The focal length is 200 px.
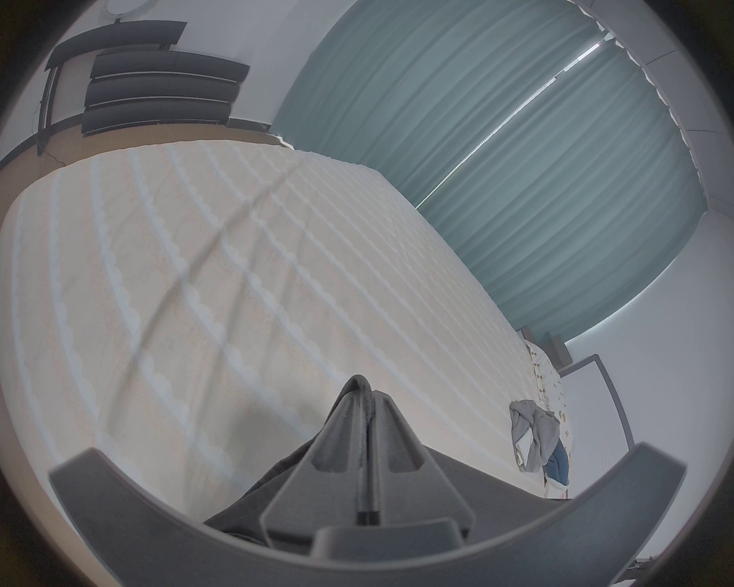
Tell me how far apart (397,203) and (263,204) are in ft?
2.291

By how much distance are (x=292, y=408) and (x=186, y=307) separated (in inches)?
6.07

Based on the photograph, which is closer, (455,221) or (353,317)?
(353,317)

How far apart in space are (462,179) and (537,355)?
4.291 ft

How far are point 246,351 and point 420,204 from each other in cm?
149.2

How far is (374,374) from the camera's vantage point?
271 millimetres

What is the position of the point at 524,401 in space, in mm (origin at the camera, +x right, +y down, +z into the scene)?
(530, 358, 496)

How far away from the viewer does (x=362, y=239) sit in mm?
465

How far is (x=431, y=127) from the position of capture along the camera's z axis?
1.110m

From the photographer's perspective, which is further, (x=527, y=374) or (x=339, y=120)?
(x=339, y=120)

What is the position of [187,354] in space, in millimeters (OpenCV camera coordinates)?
(-169, 58, 143)

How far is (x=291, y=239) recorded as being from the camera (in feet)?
1.038

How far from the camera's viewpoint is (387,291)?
0.406m

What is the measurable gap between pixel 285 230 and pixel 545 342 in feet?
7.214

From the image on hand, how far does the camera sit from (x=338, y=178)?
0.612 meters

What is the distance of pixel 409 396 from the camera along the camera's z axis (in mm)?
286

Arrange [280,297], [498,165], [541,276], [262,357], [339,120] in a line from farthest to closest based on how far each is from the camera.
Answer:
[339,120] > [541,276] > [498,165] > [280,297] > [262,357]

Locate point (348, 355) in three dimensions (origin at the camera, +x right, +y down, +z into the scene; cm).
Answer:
(-2.4, 8.4, 26.2)

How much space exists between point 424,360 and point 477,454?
0.773 feet

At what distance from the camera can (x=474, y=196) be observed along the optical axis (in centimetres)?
119.3

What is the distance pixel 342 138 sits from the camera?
4.664ft

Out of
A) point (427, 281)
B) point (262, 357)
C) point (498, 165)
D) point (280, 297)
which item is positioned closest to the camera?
point (262, 357)

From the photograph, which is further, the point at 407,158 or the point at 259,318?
the point at 407,158
